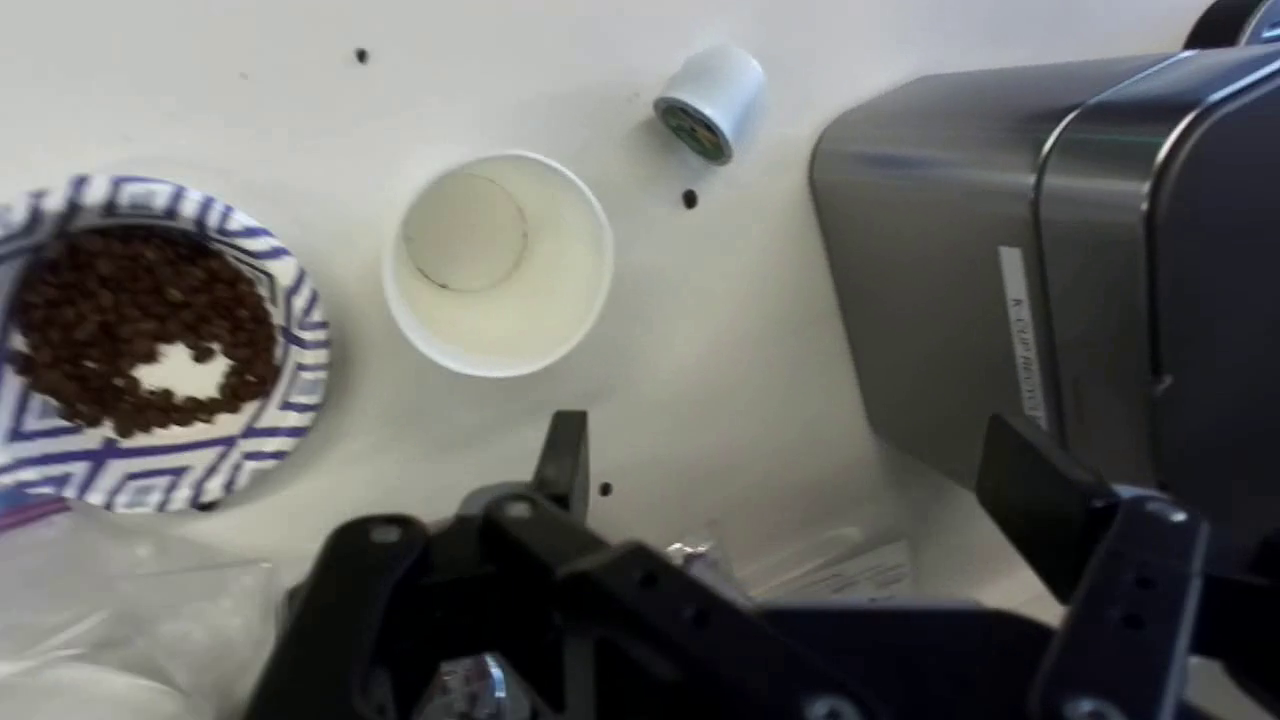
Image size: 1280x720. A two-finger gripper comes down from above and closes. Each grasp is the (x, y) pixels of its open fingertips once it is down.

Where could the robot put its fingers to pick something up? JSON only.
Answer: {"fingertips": [[661, 61], [736, 170]]}

